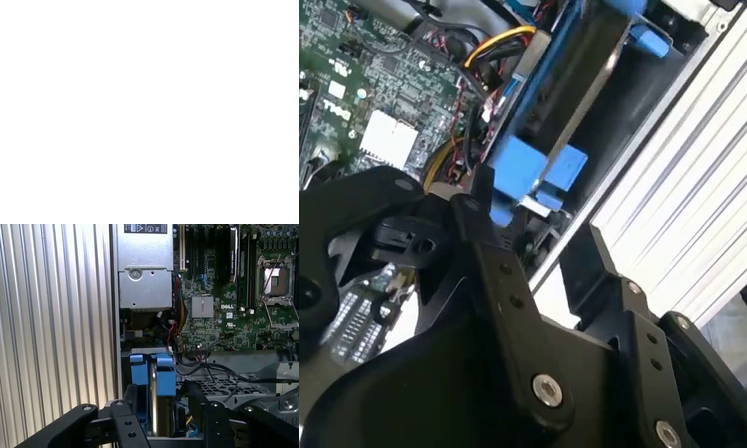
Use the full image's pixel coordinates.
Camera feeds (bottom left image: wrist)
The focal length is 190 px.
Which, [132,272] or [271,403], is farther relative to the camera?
[271,403]

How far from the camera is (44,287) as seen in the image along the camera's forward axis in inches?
14.50

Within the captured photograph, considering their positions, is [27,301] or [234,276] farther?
[27,301]

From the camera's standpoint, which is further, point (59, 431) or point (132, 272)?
point (132, 272)

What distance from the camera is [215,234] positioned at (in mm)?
361

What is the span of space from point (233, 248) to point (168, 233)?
5.61 inches

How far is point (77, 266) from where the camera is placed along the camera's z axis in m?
0.37

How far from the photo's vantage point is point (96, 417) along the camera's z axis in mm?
104

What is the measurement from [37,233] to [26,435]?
1.367 feet

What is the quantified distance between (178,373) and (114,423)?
30.8 centimetres

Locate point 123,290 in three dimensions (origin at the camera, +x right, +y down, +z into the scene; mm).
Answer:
(-31, -56, 218)

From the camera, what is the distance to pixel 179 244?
349mm

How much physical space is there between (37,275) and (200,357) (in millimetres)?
369

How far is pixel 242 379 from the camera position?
366 mm

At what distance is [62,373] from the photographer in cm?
38.6

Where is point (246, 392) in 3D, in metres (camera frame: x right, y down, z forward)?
(0.171, 0.097, 0.324)

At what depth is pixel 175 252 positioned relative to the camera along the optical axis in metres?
0.36
